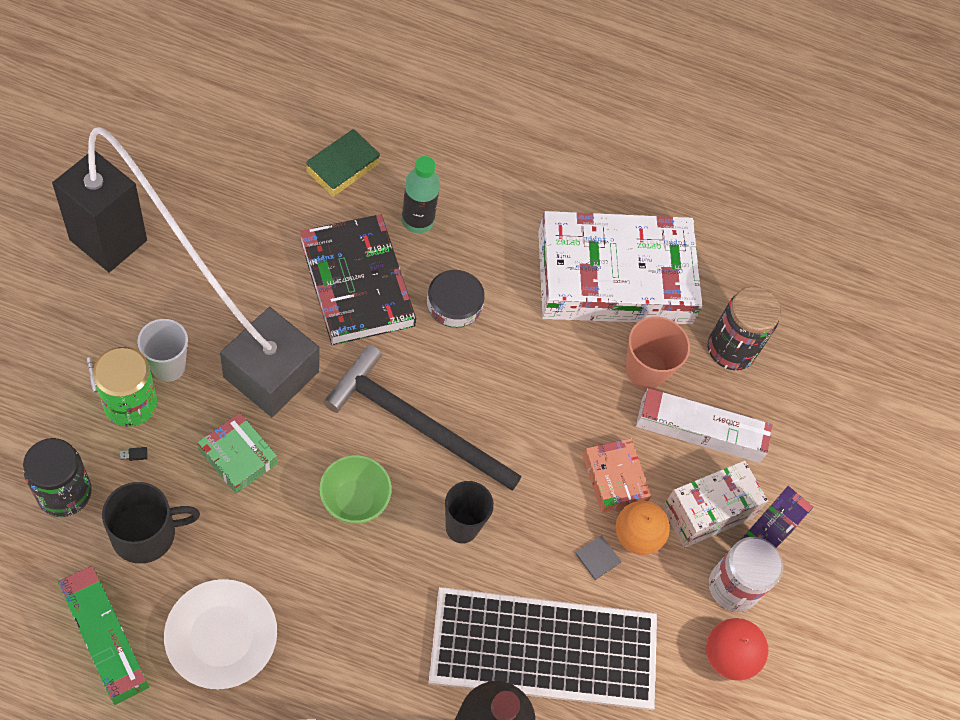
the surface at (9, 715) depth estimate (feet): 5.5
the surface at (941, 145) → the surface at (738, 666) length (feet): 3.4
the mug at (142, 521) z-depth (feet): 5.9
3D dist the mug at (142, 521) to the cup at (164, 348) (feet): 0.8
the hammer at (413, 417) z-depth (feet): 6.2
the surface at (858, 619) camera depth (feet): 6.1
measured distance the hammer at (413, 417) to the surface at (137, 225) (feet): 1.6
